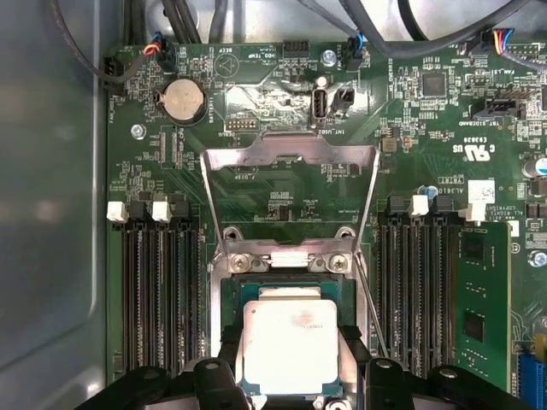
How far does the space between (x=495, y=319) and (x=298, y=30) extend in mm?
166

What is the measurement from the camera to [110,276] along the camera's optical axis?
165mm

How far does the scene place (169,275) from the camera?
16.4 cm

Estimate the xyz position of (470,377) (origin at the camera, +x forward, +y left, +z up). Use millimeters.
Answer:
(104, -61, -52)

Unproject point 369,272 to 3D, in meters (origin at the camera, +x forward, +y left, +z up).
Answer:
(0.163, -0.047, -0.030)

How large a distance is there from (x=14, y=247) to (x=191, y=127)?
90mm

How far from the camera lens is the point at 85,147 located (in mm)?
155

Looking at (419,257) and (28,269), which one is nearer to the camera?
(28,269)

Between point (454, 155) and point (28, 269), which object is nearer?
point (28, 269)

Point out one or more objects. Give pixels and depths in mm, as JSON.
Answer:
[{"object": "cpu cover", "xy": [285, 151], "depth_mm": 164}]

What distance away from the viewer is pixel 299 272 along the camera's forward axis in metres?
0.162

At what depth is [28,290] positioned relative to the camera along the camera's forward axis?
0.392ft

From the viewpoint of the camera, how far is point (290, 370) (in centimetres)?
15.1

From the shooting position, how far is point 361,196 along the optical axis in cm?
16.6

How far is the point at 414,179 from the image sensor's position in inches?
6.48

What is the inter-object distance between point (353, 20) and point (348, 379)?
0.464 feet

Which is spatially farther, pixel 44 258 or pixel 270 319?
pixel 270 319

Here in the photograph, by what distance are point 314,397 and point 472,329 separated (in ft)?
0.253
